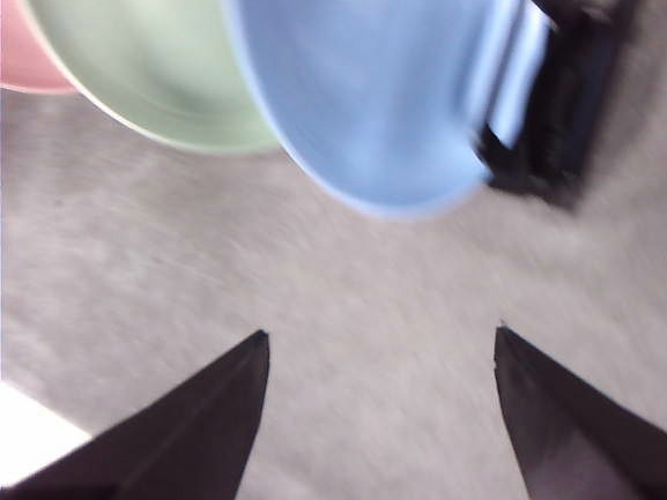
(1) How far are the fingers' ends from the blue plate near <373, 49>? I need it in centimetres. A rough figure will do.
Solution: 18 centimetres.
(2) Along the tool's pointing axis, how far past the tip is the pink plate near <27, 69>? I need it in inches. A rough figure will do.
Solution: 11 inches.
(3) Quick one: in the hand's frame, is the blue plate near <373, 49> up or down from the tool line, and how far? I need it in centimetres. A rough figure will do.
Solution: Up by 6 centimetres.
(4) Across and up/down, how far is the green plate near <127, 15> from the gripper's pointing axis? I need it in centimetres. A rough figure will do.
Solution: Left by 14 centimetres; up by 7 centimetres.
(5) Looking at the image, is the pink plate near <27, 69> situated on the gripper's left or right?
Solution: Left.
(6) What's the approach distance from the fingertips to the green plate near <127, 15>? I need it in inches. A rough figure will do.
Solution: 8 inches.
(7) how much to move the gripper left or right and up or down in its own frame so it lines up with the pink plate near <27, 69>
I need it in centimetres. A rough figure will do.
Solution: Left by 24 centimetres; up by 4 centimetres.
